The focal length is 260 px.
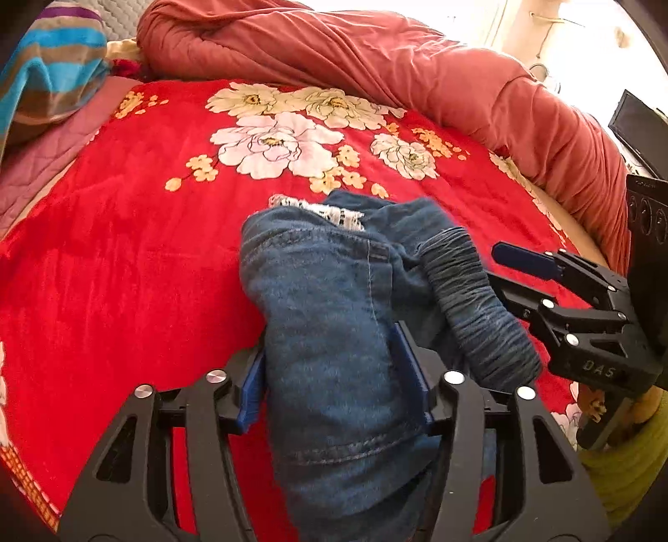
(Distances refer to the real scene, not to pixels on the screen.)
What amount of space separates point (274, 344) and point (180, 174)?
0.21m

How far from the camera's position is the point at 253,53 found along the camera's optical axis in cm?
37.9

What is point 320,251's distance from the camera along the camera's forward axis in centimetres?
12.1

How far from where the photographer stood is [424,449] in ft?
0.26

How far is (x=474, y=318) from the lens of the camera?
115 mm

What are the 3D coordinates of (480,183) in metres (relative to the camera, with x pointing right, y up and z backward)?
(0.243, 0.138, -0.360)

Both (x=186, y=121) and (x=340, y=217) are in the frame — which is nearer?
(x=340, y=217)

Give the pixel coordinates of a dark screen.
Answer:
[635, 125]

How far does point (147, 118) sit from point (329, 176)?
1.018 feet

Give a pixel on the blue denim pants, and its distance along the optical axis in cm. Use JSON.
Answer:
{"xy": [334, 300], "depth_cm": 10.9}

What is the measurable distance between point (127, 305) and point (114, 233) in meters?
0.07

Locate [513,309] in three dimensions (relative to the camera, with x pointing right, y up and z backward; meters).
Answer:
(0.097, -0.023, -0.112)

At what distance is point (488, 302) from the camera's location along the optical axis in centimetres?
11.8

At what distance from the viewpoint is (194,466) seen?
39mm

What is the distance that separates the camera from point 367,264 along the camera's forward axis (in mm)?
130

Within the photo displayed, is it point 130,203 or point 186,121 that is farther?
point 186,121

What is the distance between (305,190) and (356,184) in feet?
0.19

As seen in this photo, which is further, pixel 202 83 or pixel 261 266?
pixel 202 83

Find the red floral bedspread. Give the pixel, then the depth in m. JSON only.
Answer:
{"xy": [125, 259], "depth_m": 0.145}

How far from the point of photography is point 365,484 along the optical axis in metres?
0.07
